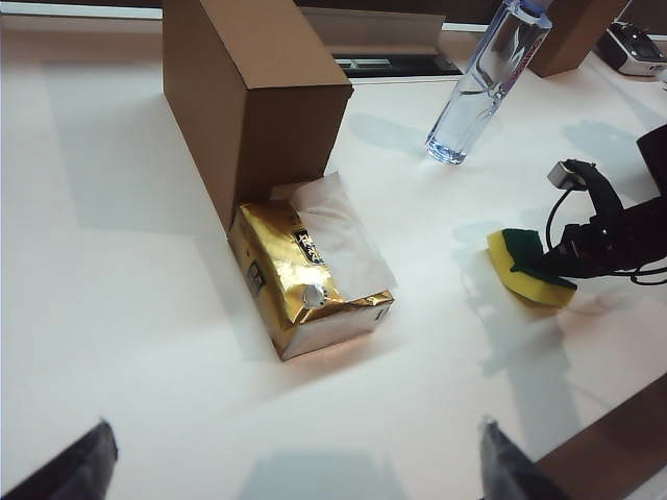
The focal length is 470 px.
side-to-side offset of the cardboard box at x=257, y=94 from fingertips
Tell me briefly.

Around 56 mm left.

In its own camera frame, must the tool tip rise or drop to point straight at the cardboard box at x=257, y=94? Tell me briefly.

It has to go up to point at the cardboard box at x=257, y=94.

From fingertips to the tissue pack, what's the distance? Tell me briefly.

281 mm away.

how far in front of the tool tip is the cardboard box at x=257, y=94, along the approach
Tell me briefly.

The cardboard box at x=257, y=94: 295 mm.

